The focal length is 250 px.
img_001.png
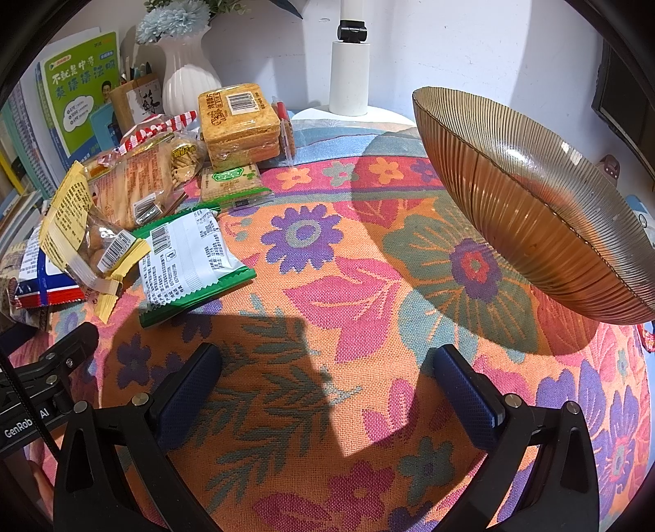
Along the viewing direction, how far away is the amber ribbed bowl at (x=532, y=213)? Approximately 6.3 centimeters.
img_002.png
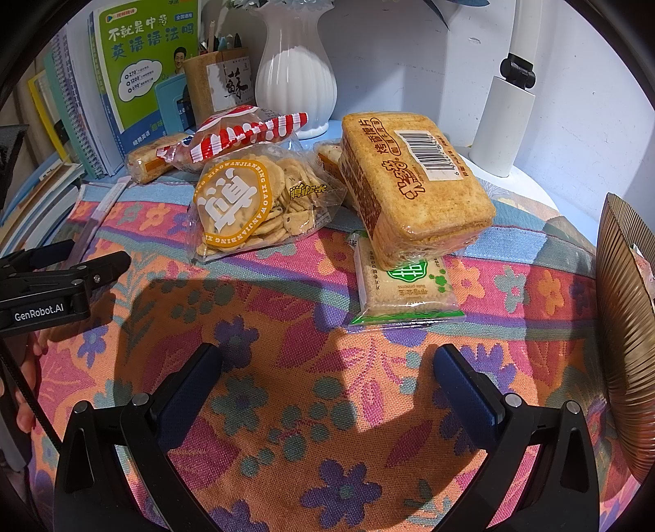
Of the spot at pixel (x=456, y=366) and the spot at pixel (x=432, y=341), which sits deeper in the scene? The spot at pixel (x=432, y=341).
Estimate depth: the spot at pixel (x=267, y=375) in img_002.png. Approximately 10.1 centimeters.
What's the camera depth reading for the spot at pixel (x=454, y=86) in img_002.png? Approximately 19.8 centimeters.
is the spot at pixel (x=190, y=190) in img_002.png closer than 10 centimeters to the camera No.
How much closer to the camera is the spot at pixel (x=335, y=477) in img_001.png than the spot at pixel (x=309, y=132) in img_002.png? 17.3 centimeters.
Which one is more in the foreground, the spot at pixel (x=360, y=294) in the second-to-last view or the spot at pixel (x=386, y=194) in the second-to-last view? The spot at pixel (x=360, y=294) in the second-to-last view.
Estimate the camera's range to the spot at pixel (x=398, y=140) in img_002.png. Approximately 9.8 centimeters.
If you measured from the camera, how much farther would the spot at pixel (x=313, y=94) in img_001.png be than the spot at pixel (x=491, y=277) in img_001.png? Approximately 17.4 centimeters.
